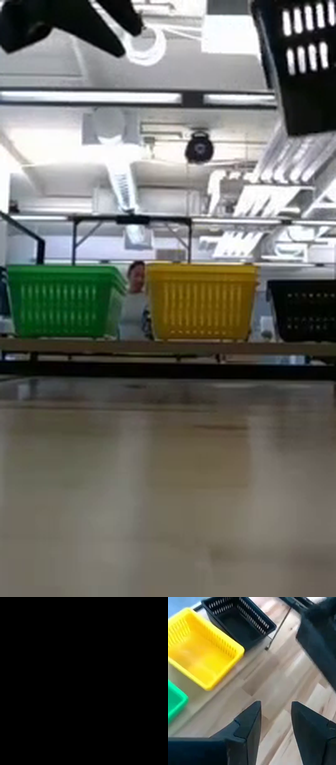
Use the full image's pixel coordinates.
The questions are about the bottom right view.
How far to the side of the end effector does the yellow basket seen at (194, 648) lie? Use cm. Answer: It comes to 17.7 cm to the left.
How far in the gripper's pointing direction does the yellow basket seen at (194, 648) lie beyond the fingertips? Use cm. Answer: Around 26.3 cm forward.
